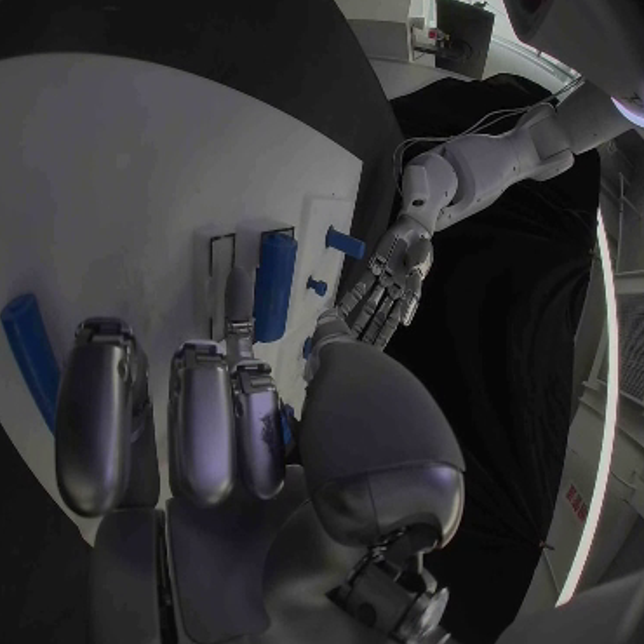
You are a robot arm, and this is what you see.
> I wonder if the spot at (298, 73) is further away from the camera than the spot at (477, 154). (yes/no)
no
> How far is the spot at (477, 154) away from the spot at (345, 94) in cm? Reply in plain English.
Just about 28.5 cm.
> Between the spot at (119, 234) and the spot at (359, 96), what's the distance in cm? Reply in plain English.
Around 30.5 cm, point to point.
> How far are the spot at (298, 73) and the spot at (434, 187) from each other in cm? Reply in plain English.
approx 29.1 cm
> Answer this for the image: the spot at (119, 234) closer to the camera than the spot at (359, 96)? (yes/no)
yes
> Quick one: depth of the spot at (434, 187) in cm? Reply in plain English.
35.1 cm, roughly.
> From where this photo was taken, how far away is the spot at (345, 94) in cm? Reply in plain English.
Depth: 22.0 cm.
